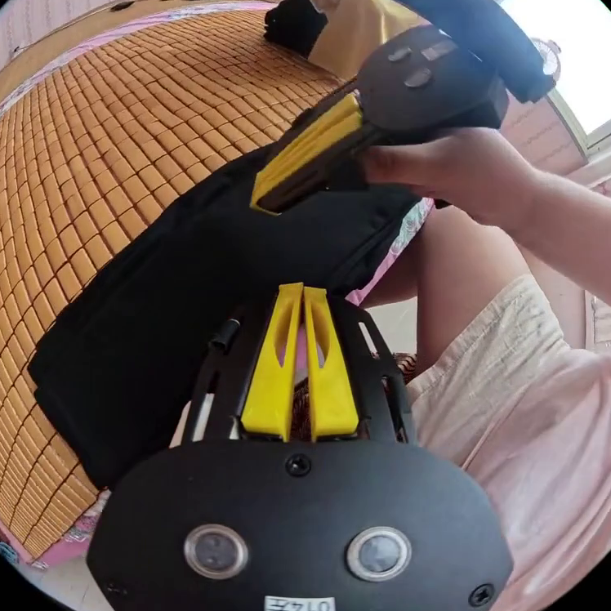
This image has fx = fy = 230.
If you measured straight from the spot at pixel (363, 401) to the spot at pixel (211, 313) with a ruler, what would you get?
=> 18 centimeters
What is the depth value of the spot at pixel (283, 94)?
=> 30 centimeters
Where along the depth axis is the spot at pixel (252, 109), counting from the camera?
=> 28 centimeters
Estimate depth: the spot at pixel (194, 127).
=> 25 centimeters
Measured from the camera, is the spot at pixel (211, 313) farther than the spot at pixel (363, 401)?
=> Yes
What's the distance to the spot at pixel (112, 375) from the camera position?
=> 17 centimeters
